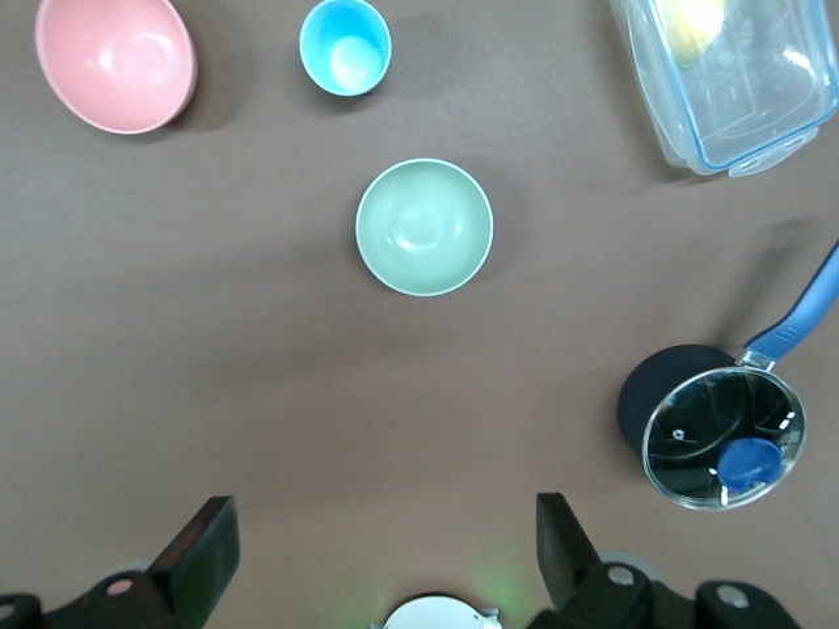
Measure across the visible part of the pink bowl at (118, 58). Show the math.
True size ≈ 13.5 cm
Edges: (41, 66), (195, 66)
Size in pixels = 195 - 41 = 154 px
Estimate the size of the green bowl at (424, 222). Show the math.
True size ≈ 13.9 cm
Edges: (355, 227), (492, 227)
Size in pixels = 492 - 355 = 137 px
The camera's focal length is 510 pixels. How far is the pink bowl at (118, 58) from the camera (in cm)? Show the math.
Distance from the camera = focal length * true size / size in pixels = 510 * 13.5 / 154 = 44.7 cm
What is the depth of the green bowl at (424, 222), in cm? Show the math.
Distance from the camera = focal length * true size / size in pixels = 510 * 13.9 / 137 = 51.7 cm
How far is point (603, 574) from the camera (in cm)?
10.6
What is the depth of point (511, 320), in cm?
58.2
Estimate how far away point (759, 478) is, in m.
0.499
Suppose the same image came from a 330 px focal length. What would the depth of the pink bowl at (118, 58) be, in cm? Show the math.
Distance from the camera = focal length * true size / size in pixels = 330 * 13.5 / 154 = 28.9 cm
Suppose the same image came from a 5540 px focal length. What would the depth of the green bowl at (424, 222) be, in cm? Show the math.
Distance from the camera = focal length * true size / size in pixels = 5540 * 13.9 / 137 = 562.1 cm
